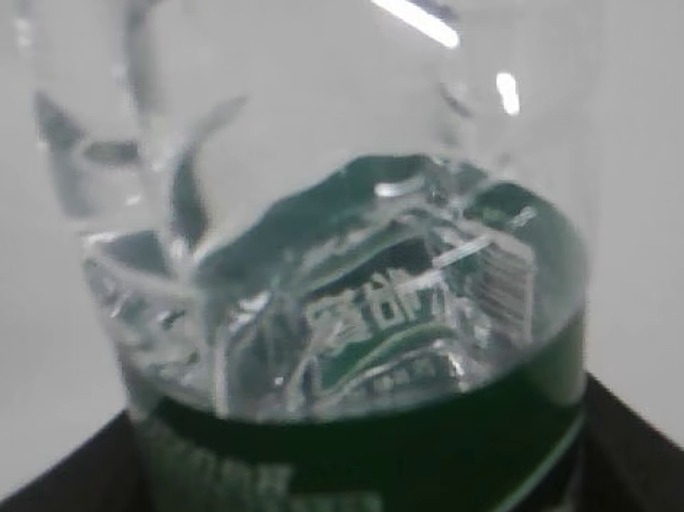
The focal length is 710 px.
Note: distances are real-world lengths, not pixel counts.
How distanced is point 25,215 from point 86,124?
0.149 ft

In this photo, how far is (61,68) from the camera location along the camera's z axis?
29.3cm

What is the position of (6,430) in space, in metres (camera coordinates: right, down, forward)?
(-0.136, 0.070, 0.302)

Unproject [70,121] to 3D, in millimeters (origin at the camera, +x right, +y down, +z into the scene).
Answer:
(-112, -56, 298)

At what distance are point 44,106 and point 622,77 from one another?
267 millimetres

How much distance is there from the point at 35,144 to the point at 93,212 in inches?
1.40

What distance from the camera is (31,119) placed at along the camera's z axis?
299 millimetres

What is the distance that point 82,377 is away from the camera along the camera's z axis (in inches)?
13.12

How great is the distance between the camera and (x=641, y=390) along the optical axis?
14.34 inches

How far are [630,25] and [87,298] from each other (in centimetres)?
29.1

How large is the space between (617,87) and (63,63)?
0.257m

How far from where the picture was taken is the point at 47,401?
318 mm

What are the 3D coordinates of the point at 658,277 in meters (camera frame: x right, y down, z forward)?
(0.158, 0.011, 0.351)

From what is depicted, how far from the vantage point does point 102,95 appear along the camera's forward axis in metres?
0.300

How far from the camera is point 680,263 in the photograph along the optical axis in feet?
1.138

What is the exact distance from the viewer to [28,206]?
0.303 metres

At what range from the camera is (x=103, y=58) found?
298 mm
